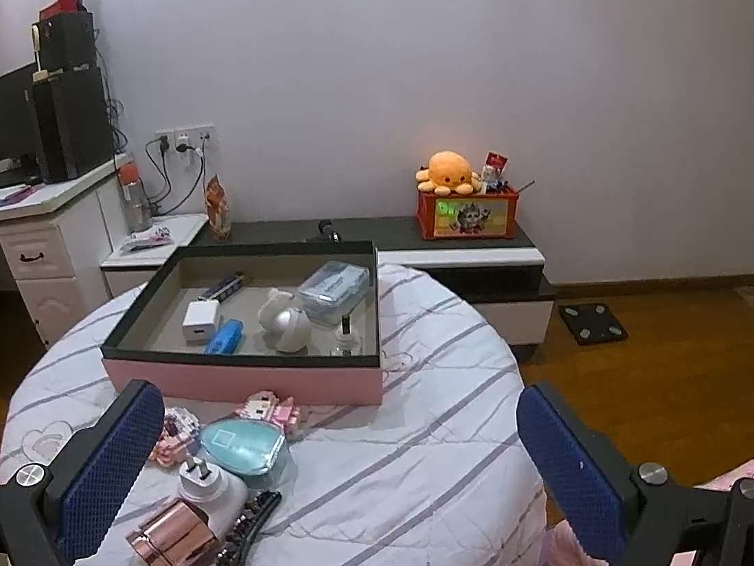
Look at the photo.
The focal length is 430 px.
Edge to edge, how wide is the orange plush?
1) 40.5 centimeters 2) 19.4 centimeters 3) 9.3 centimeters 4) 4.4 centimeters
2
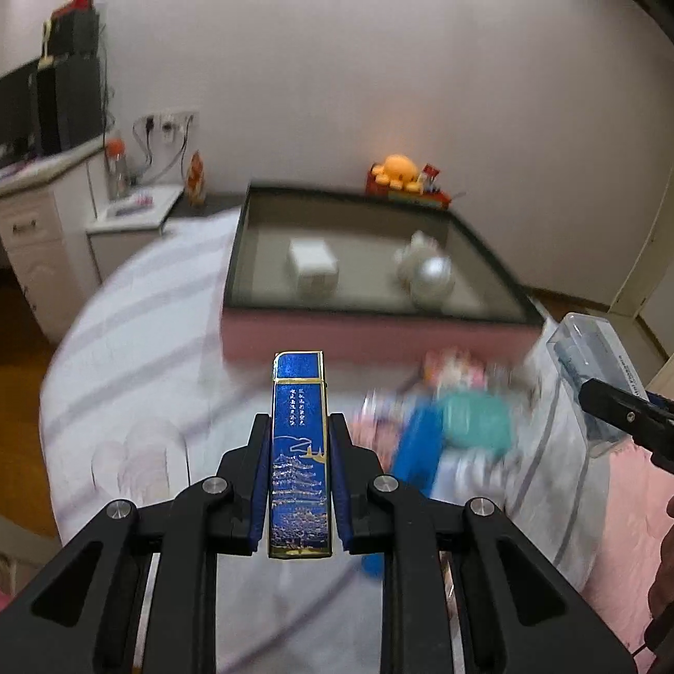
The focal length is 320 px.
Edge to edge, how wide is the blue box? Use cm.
1.7 centimeters.
